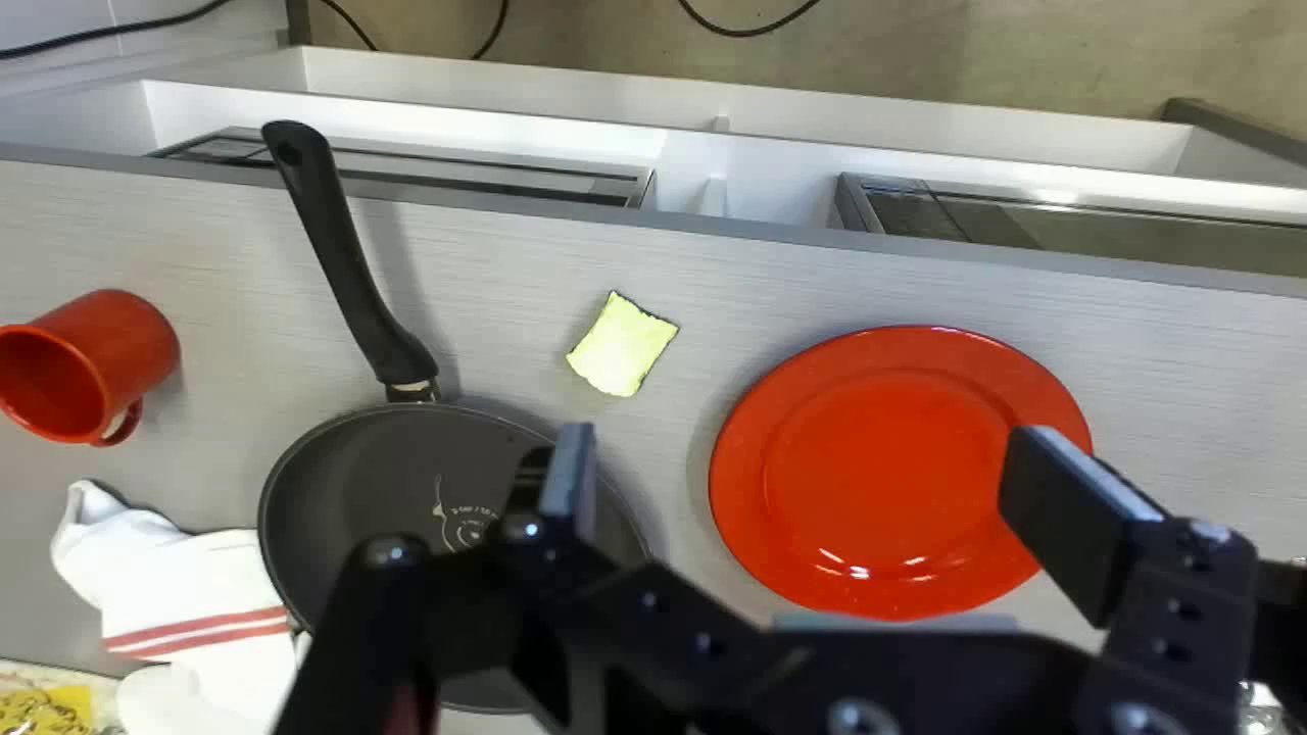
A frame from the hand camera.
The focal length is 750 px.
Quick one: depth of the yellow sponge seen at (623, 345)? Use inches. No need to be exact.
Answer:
Maybe 20 in.
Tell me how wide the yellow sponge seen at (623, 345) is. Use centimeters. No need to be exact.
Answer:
About 5 cm across.
